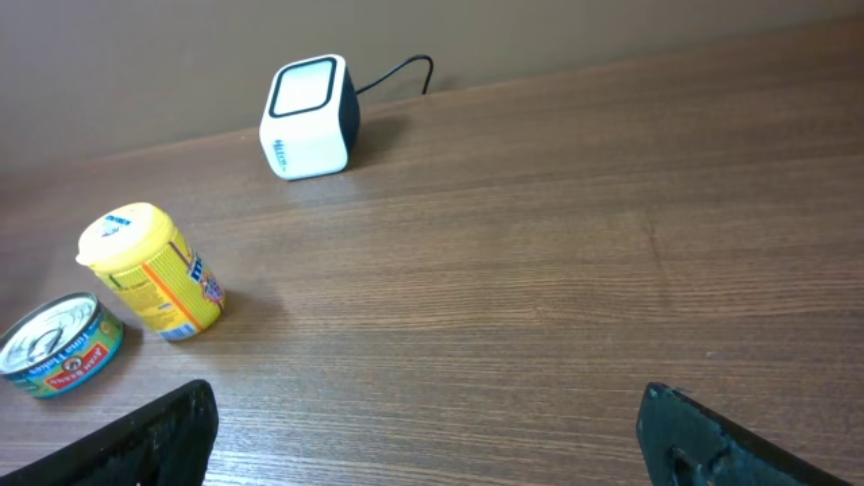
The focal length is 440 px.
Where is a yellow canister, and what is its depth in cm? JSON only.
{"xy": [137, 251], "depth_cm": 27.4}
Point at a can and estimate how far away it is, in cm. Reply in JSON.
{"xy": [61, 343], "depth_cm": 30.4}
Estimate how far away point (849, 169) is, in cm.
29.5
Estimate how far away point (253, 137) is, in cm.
60.8
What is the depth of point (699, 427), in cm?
7.3
